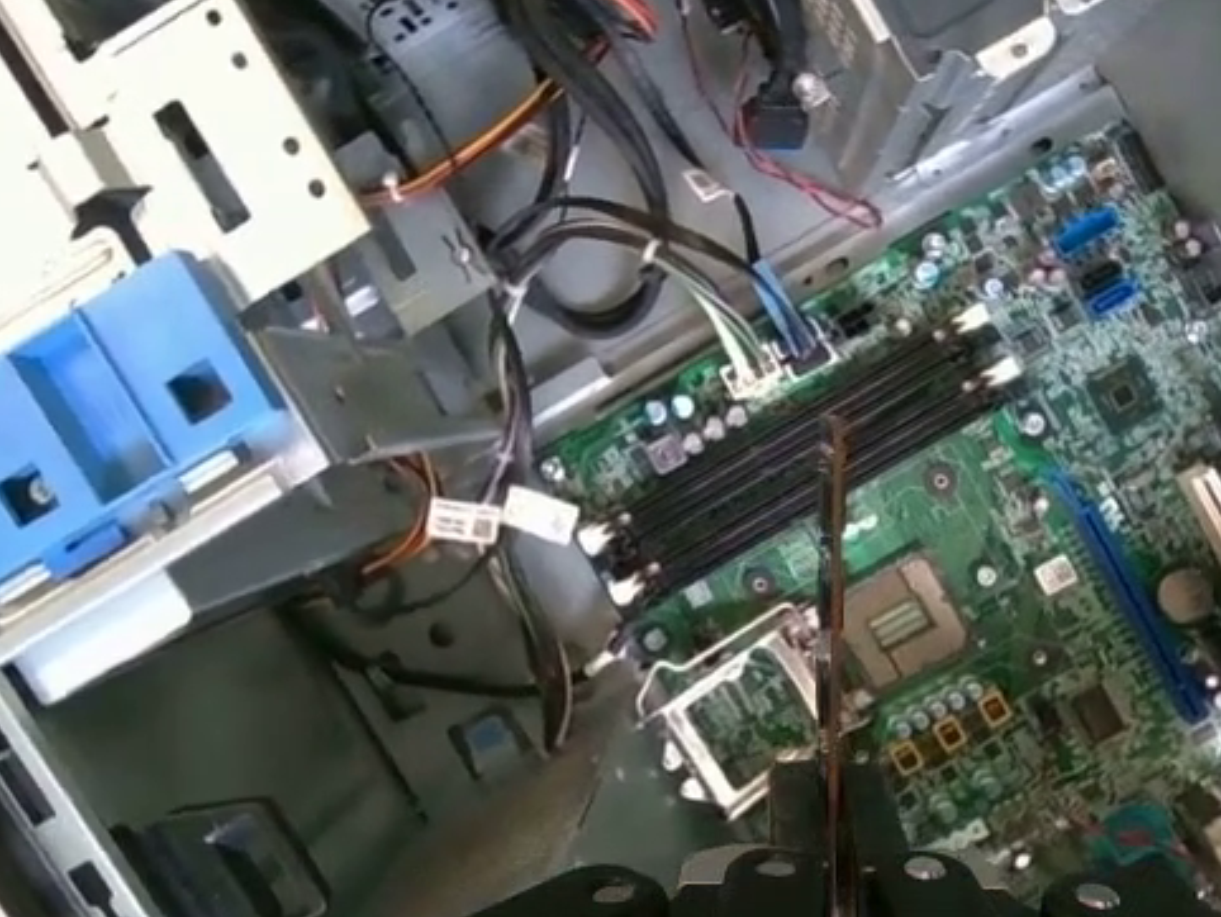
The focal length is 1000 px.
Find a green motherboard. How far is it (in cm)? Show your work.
Pixel: (1118, 614)
Edges: (831, 288), (1160, 850)
Size in pixels = √((1160 - 831)² + (850 - 288)²) = 651 px
Real size ≈ 24.0 cm
Distance from the camera = focal length · real size / size in pixels = 1000 · 24.0 / 651 = 36.9 cm
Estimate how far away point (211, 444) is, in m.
0.20
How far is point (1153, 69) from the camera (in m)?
0.32
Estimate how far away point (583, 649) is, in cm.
36.9
